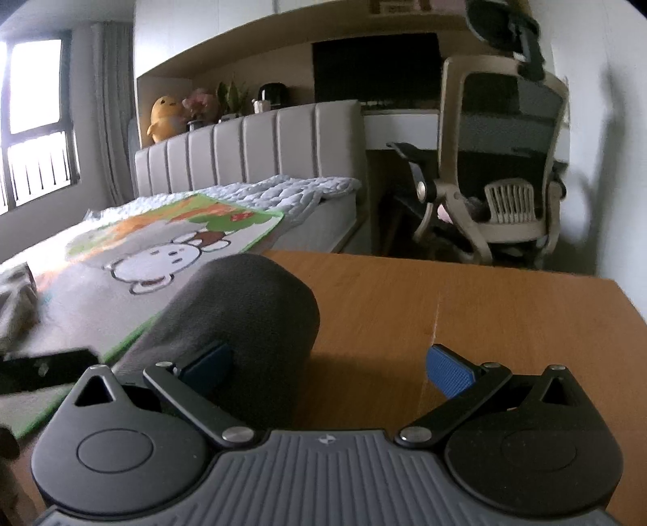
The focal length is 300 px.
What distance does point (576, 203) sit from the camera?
0.88 metres

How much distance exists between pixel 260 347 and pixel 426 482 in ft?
0.41

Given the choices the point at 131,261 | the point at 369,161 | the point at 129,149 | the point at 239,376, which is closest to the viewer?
the point at 239,376

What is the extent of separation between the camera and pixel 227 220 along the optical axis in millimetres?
652

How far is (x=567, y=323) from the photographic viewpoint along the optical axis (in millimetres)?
223

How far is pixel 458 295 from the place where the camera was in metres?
0.29

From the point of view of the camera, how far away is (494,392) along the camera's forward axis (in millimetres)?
70

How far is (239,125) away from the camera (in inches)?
49.90

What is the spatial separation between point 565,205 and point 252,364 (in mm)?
1417

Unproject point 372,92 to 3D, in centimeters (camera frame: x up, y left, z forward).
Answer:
(97.7, -25.1, 138.9)

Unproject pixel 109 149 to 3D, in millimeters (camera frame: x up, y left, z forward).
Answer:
(1060, 1815, 1891)

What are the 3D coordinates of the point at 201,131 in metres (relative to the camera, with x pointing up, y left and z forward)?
(0.752, 0.650, 1.355)

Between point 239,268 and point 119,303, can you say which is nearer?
point 239,268

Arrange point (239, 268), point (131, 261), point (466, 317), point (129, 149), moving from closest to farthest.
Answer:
point (239, 268) < point (466, 317) < point (131, 261) < point (129, 149)

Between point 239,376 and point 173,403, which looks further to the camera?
point 239,376

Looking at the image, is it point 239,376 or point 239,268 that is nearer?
point 239,376

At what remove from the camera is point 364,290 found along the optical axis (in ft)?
1.07

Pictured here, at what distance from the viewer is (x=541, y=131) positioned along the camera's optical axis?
0.66 m

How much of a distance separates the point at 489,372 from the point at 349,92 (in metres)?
1.69

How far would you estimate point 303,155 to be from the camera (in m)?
1.23

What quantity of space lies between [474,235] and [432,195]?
152 millimetres

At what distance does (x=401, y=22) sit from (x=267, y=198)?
4.181 ft

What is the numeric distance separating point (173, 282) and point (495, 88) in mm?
810
